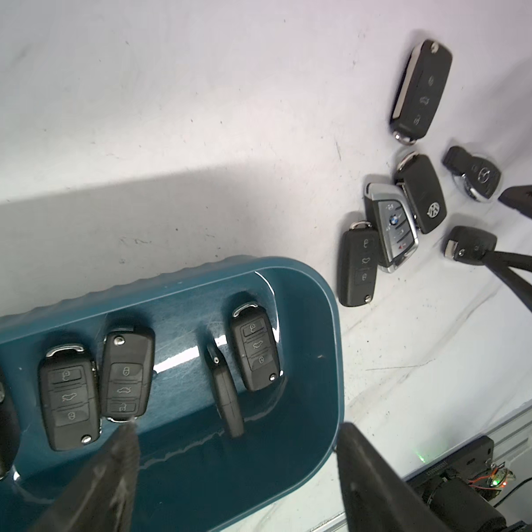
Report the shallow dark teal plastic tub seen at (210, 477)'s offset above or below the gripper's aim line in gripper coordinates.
13.8 cm down
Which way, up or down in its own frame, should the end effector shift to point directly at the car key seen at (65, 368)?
down
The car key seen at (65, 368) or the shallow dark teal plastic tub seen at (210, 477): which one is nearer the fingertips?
the car key
